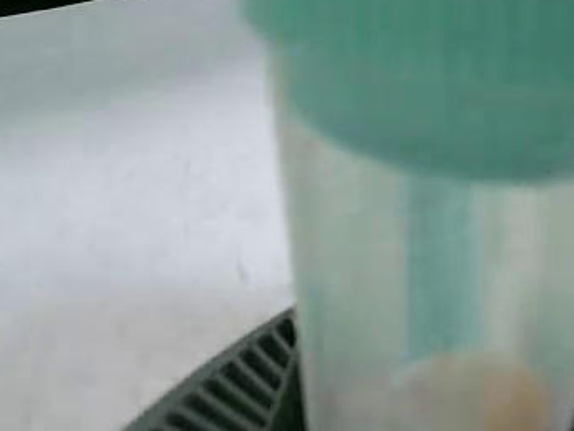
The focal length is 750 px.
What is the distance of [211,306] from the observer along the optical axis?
11.03 inches

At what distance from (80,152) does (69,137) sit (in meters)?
0.014

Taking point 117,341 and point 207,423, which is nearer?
point 207,423

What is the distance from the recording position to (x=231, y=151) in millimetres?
336

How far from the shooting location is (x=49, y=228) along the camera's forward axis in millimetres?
325

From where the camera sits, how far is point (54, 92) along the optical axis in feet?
1.277

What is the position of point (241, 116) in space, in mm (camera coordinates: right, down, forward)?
(-21, -46, 352)

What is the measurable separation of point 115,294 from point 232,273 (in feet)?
0.145

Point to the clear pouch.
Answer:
(478, 97)

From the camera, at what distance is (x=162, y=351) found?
10.66 inches

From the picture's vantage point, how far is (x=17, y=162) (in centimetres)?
35.7

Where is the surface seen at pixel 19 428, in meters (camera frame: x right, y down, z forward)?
(-0.086, 0.069, 0.263)

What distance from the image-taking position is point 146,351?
0.895 ft

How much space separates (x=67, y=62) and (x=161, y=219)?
0.445ft

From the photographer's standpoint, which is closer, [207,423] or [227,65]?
[207,423]

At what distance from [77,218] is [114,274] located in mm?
38

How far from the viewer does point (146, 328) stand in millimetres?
281
